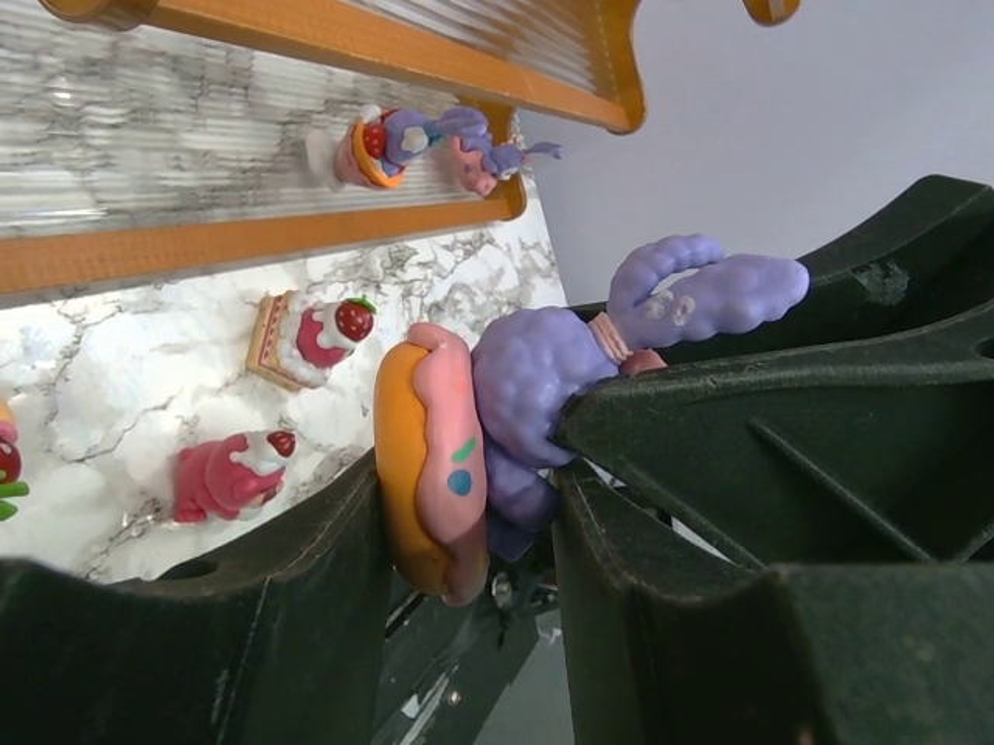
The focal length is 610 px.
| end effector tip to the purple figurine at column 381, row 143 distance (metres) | 0.268 |
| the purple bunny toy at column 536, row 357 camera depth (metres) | 0.115 |
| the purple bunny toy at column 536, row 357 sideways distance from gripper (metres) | 0.013 right |
